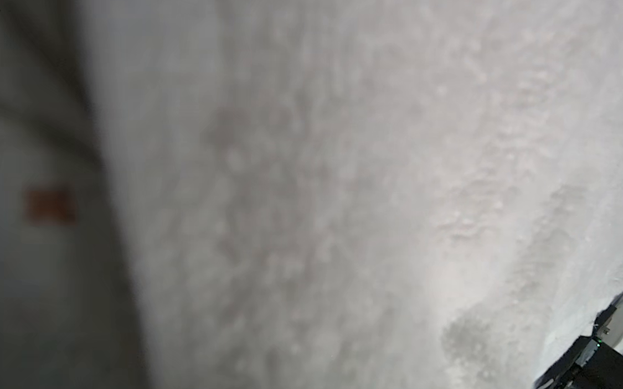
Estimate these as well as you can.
Estimate how far from the lens the spot at x=539, y=11 is. Answer in inches. Answer in a sentence.
From the viewpoint of this photo, the spot at x=539, y=11 is 2.1 inches away.
The spot at x=469, y=95: less than 3.2 inches from camera?
yes
Does the spot at x=615, y=366 appear closer to the camera than the spot at x=488, y=136 in this picture?
no
